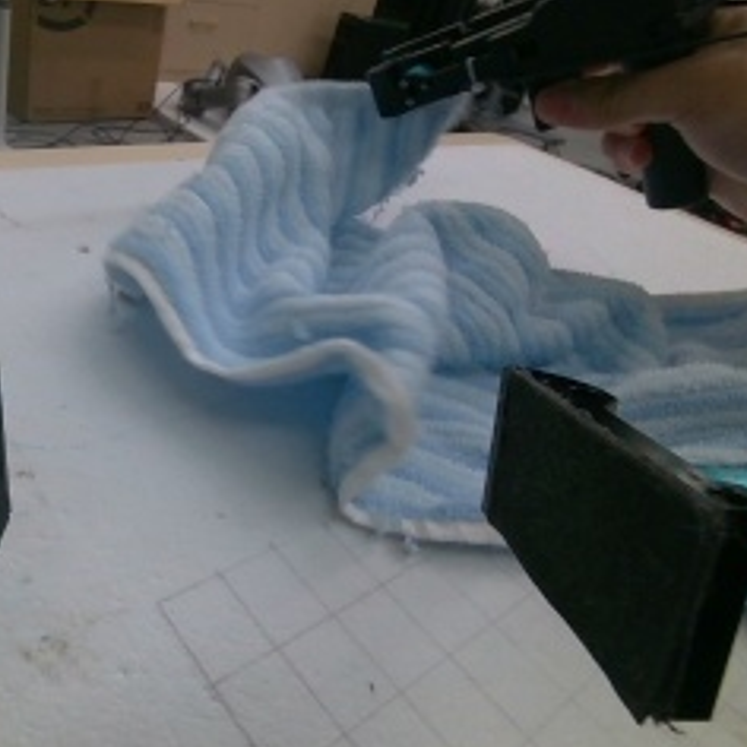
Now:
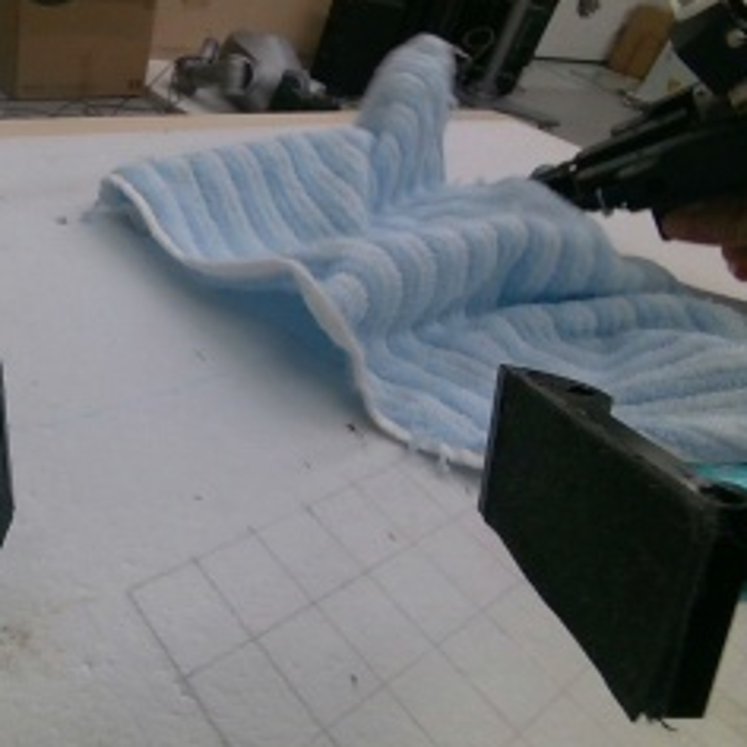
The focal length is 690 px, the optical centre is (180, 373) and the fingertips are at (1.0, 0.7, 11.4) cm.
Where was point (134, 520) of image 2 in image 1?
[161, 536]
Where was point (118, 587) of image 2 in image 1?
[148, 599]
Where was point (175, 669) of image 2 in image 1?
[204, 676]
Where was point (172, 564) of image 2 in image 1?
[198, 578]
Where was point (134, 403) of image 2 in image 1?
[157, 425]
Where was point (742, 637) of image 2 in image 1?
[746, 648]
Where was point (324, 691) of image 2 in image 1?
[344, 698]
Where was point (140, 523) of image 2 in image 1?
[167, 539]
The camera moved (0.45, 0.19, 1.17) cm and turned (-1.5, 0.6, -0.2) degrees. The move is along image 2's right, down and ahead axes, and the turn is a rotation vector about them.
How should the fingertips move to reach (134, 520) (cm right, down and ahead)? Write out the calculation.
Match in image 1: (161, 536)
Lens distortion: small
Without the rotation = (161, 536) rotated by (1.5, -0.6, 0.2) degrees = (153, 517)
Shift in x = 153 - 134 = 19 px
Pixels from centre = 153 - 180 = -27 px
Depth = (focal length * move right - pixels from centre * move ahead) / shift = (690 * 0.45 - (-27) * 1.17) / 19 = (310.5 - (-31.59)) / 19 = 342.09 / 19 = 18.0 cm
Right of the camera = (x - centre x) * depth / focal length = (134 - 180) * 18.0 / 690 = -1.2 cm
Down from the camera = (y - centre y) * depth / focal length = (520 - 373) * 18.0 / 690 = 3.8 cm
From the fingertips = (right, down, depth) - fingertips = (-1.2, 3.8, 18.0) - (1.0, 0.7, 11.4) = (-2.2, 3.1, 6.6) cm
If I closed now, would that point be between the fingertips? no
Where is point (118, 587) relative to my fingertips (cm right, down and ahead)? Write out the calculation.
Match in image 1: (148, 599)
Lens distortion: small
Without the rotation = (148, 599) rotated by (1.5, -0.6, 0.2) degrees = (140, 579)
Shift in x = 140 - 118 = 22 px
Pixels from centre = 140 - 180 = -40 px
Depth = (focal length * move right - pixels from centre * move ahead) / shift = (690 * 0.45 - (-40) * 1.17) / 22 = (310.5 - (-46.8)) / 22 = 357.3 / 22 = 16.2 cm
Right of the camera = (x - centre x) * depth / focal length = (118 - 180) * 16.2 / 690 = -1.5 cm
Down from the camera = (y - centre y) * depth / focal length = (587 - 373) * 16.2 / 690 = 5.0 cm
From the fingertips = (right, down, depth) - fingertips = (-1.5, 5.0, 16.2) - (1.0, 0.7, 11.4) = (-2.5, 4.3, 4.8) cm
If I closed now, would that point be between the fingertips? no
